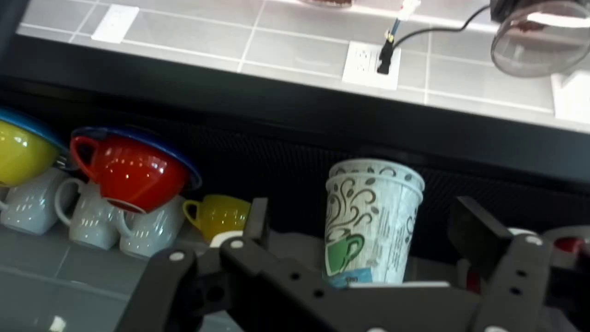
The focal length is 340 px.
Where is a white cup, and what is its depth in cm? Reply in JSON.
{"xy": [93, 231], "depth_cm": 49.8}
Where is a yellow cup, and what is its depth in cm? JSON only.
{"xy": [222, 210], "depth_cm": 47.2}
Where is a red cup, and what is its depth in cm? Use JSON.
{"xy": [140, 175], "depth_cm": 33.0}
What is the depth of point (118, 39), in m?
0.75
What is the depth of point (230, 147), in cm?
32.7
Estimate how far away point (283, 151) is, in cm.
30.8
